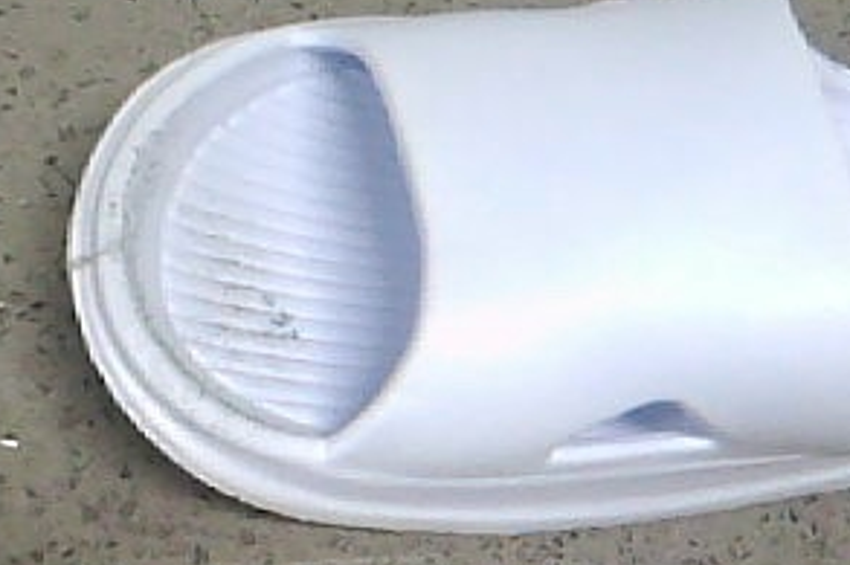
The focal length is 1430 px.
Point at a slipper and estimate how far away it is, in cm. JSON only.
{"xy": [630, 259], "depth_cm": 22.7}
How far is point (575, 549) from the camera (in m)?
0.26
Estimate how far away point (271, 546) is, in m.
0.24
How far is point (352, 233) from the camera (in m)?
0.24
